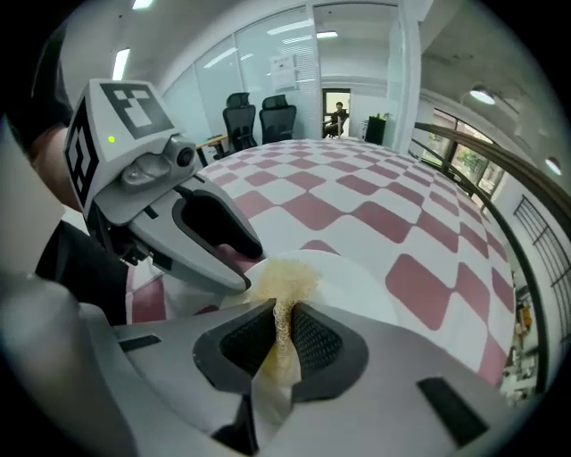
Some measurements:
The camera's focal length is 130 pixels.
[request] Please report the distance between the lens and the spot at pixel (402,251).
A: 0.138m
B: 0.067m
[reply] A
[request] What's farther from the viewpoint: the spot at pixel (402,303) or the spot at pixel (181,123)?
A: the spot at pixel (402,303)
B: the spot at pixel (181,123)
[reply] B
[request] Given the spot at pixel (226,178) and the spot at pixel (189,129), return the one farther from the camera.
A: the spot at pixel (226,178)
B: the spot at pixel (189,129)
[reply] B
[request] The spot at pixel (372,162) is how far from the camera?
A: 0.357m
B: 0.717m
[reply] A
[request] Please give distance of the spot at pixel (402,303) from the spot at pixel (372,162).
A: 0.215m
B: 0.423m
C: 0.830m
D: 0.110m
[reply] B
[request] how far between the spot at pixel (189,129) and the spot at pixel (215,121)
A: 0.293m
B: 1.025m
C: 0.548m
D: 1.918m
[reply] B
